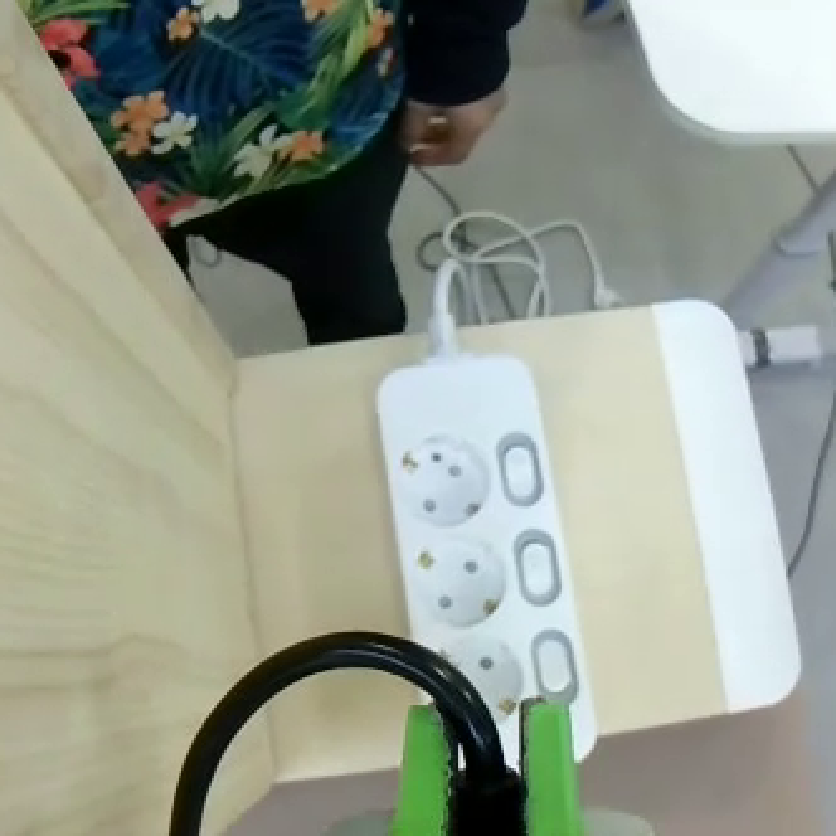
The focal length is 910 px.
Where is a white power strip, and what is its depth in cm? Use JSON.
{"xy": [487, 582], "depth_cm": 37.2}
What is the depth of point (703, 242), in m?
1.46
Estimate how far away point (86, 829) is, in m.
0.17
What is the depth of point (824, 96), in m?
0.54
